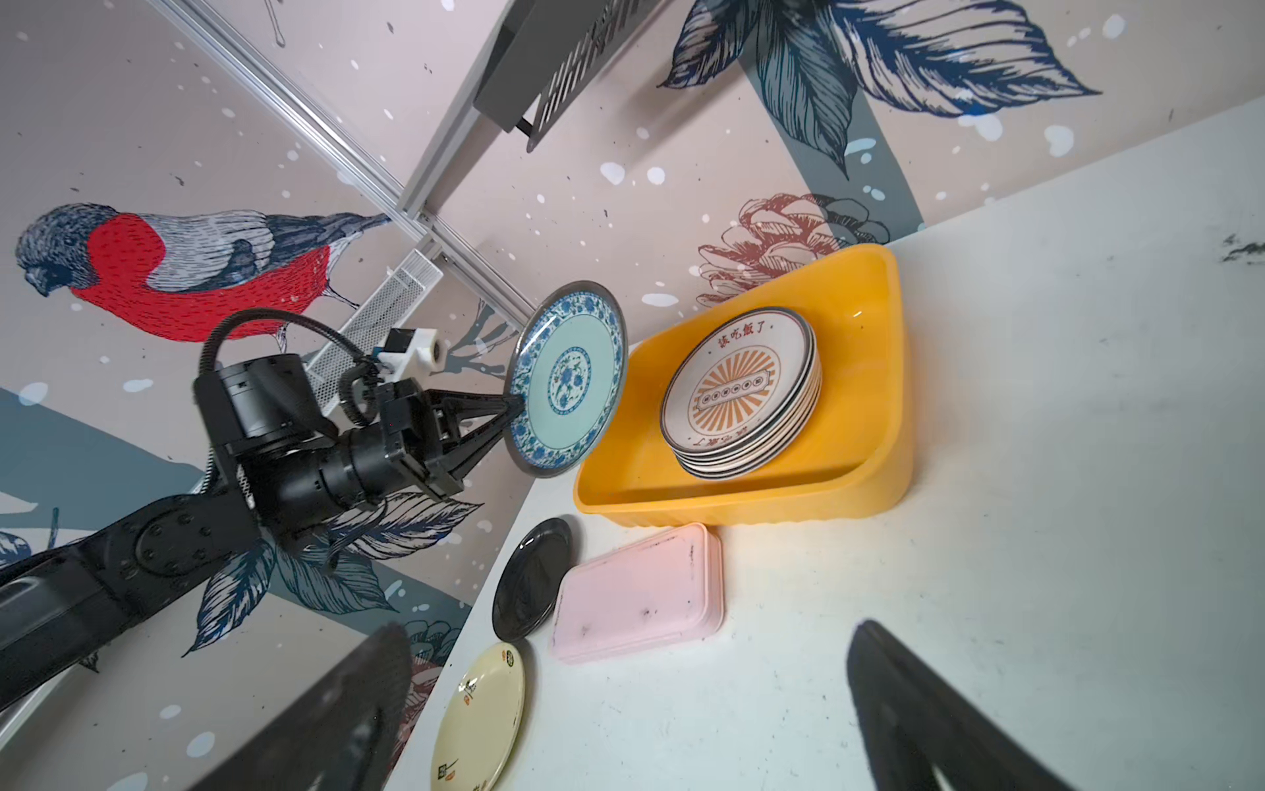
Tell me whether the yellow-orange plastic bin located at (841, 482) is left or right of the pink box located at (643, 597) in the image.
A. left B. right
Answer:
B
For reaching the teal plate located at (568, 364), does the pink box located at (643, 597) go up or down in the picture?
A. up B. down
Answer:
A
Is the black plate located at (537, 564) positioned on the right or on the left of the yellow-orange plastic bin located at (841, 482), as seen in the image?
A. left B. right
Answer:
A
